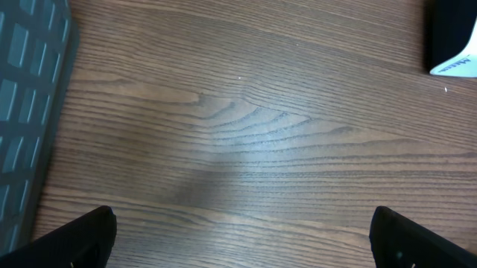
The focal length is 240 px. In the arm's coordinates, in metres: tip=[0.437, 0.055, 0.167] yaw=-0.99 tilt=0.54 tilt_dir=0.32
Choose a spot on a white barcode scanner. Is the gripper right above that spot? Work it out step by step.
White barcode scanner: at (455, 30)
Going straight down, the gripper lands at: (214, 175)
Error right in the image ≈ 0.266 m
Error up in the image ≈ 0.164 m
Image right, in the arm's axes = (cos(yaw), sin(yaw)) = (cos(-0.99), sin(-0.99)) = (0.549, -0.836)
Image up, in the arm's axes = (-sin(yaw), cos(yaw)) = (0.836, 0.549)
Move = error right * image right + error up * image up = 0.266 * (0.549, -0.836) + 0.164 * (0.836, 0.549) = (0.283, -0.132) m
New position = tip + move = (0.437, 0.055) + (0.283, -0.132) = (0.720, -0.077) m
Length of the move = sqrt(0.283^2 + (-0.132)^2) = 0.312 m
Lined up (within 0.02 m)? 0.312 >= 0.02, so no
